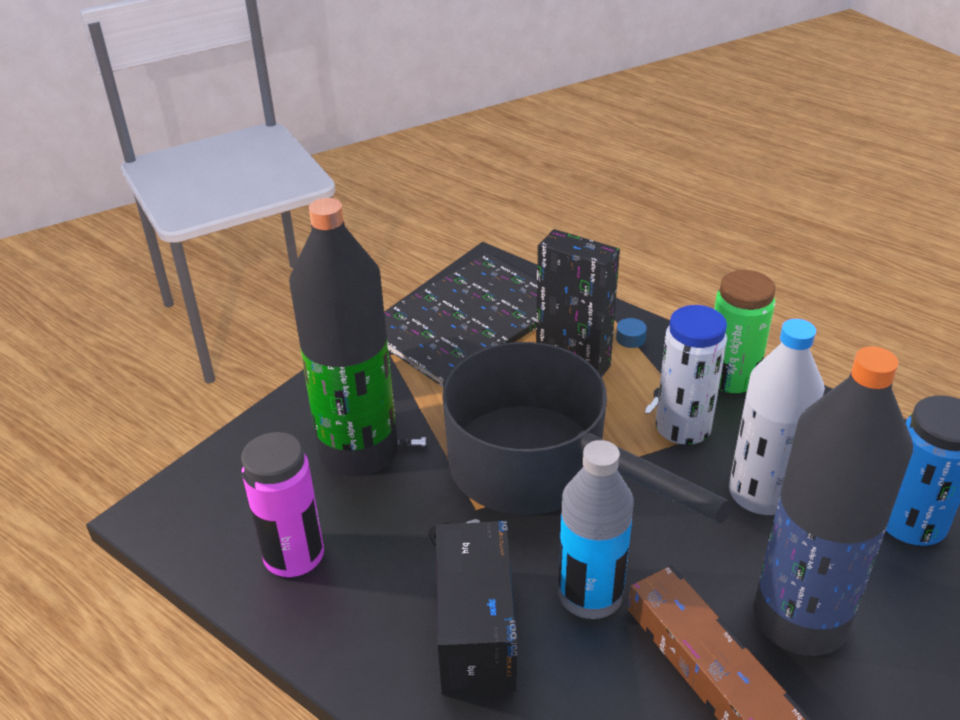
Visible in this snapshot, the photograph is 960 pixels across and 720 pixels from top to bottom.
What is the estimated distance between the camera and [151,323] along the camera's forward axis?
2.85 meters

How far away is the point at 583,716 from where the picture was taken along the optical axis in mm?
882

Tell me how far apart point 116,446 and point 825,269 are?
2007 millimetres

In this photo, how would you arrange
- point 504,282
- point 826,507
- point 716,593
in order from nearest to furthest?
point 826,507, point 716,593, point 504,282

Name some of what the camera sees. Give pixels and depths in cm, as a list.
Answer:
- box [475, 609]: 87.9 cm

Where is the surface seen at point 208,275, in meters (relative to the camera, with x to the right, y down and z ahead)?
(-0.801, -0.249, 3.025)

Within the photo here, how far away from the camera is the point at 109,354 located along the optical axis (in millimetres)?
2750

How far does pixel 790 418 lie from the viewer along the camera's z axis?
96.6 centimetres

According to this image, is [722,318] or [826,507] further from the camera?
[722,318]

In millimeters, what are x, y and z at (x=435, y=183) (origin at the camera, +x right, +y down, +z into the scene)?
(-148, -587, 3408)

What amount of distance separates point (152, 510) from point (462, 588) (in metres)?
0.38

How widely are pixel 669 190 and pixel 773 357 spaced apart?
8.095ft

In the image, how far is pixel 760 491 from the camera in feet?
3.39

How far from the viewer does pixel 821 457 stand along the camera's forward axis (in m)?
0.79

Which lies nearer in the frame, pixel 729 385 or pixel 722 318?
pixel 722 318

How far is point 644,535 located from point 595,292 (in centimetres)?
27.3

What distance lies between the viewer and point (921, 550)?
3.323 ft

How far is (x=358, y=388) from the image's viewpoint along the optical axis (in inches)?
40.50
